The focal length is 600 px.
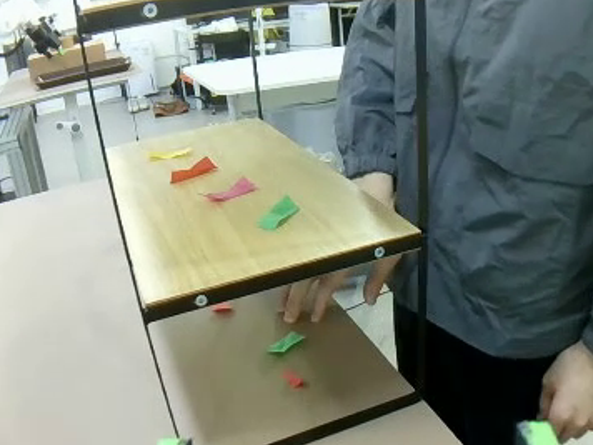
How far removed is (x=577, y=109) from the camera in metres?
0.448

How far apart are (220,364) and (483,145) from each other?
0.323 m

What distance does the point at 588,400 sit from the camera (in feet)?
1.544

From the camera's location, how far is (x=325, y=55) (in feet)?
7.583

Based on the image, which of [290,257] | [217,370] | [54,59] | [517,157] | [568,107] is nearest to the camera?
[290,257]

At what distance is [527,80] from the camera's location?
0.463 metres

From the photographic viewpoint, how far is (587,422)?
1.543 feet

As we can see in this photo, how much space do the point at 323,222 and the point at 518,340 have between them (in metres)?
0.263

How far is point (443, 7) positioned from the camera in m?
0.547

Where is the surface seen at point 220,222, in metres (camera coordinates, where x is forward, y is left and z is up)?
(0.477, 0.060, 0.000)

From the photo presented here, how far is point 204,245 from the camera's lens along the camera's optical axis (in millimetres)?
442

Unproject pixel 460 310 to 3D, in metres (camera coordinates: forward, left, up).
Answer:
(0.618, -0.174, -0.093)

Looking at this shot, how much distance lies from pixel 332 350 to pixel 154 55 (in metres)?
5.701

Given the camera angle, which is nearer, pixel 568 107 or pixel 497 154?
pixel 568 107

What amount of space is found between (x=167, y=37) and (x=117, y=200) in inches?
222.73

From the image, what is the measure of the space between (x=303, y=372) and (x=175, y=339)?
15.2cm

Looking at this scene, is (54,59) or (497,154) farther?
(54,59)

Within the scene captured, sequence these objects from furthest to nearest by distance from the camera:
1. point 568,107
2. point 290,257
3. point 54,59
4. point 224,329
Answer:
1. point 54,59
2. point 224,329
3. point 568,107
4. point 290,257

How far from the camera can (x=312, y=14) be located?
5506mm

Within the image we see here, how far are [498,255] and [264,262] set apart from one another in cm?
25.2

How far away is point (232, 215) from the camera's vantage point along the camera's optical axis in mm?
488

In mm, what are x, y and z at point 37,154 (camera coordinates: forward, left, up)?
(2804, 1289, 355)

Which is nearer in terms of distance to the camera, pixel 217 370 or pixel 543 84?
pixel 543 84
